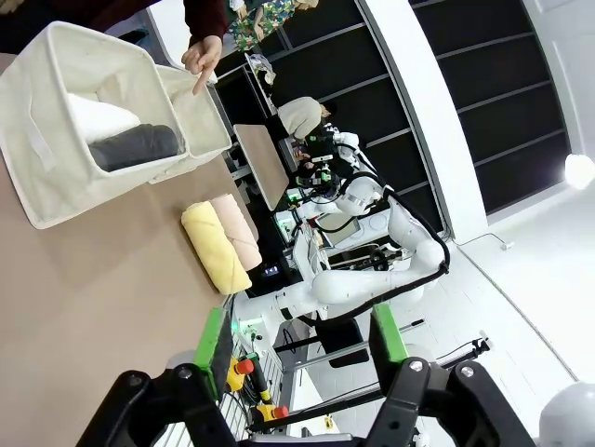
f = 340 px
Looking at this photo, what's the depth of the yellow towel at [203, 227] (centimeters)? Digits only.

70.0

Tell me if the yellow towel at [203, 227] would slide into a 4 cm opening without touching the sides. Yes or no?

No.

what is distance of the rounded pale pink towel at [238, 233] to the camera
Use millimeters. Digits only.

876

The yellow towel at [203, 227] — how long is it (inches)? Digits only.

8.4

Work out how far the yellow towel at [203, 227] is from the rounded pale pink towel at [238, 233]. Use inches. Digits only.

7.2

